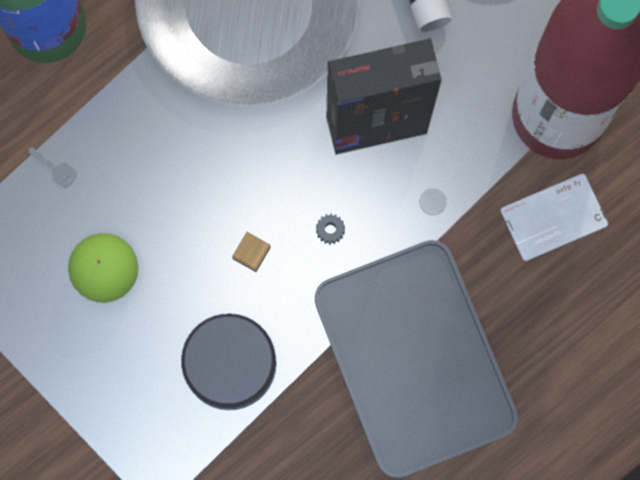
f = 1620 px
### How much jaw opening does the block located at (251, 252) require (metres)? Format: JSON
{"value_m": 0.03}

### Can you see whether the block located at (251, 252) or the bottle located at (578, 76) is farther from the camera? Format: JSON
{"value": "block"}

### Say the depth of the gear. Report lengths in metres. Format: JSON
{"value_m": 1.48}

